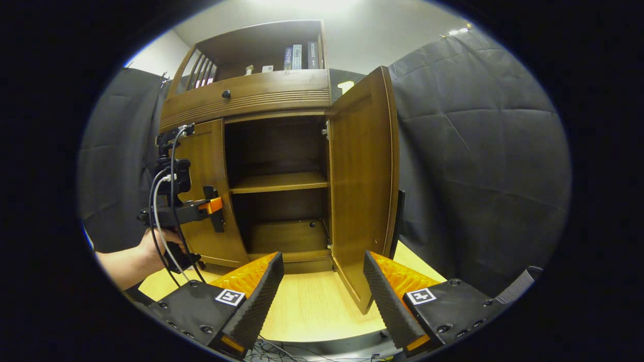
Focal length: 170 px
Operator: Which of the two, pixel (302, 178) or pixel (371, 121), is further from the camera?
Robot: Pixel (302, 178).
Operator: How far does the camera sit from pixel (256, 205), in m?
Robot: 0.766 meters.
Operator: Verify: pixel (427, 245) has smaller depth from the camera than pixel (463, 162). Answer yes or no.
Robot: No.
